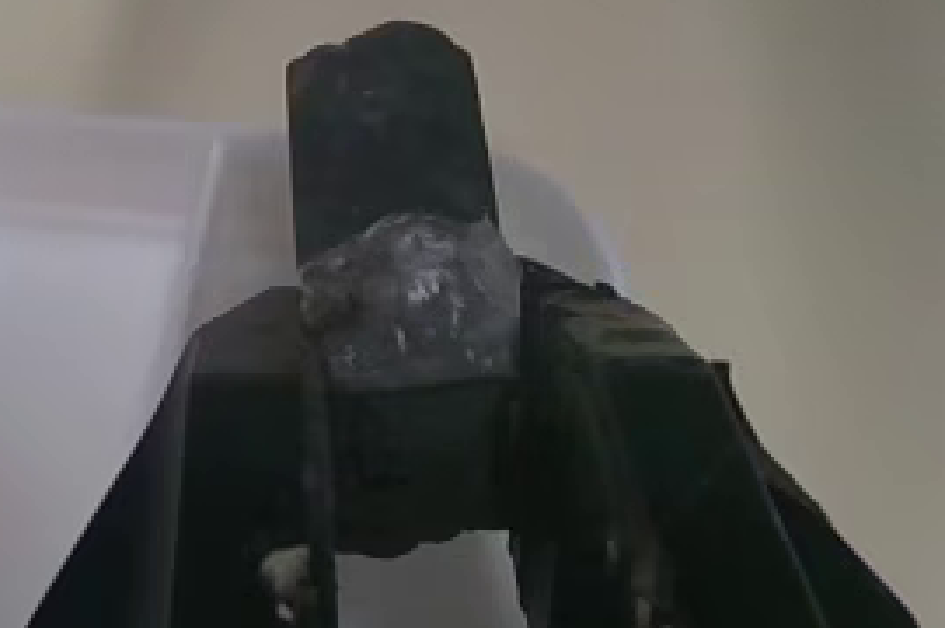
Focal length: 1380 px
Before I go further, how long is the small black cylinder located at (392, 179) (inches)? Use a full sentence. In the real world, the longest dimension of the small black cylinder located at (392, 179) is about 1.6 inches.
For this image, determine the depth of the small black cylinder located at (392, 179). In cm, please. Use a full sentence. From where the picture was taken, the small black cylinder located at (392, 179) is about 9.8 centimetres away.
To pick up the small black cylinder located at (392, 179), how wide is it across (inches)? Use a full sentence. The real width of the small black cylinder located at (392, 179) is roughly 0.6 inches.
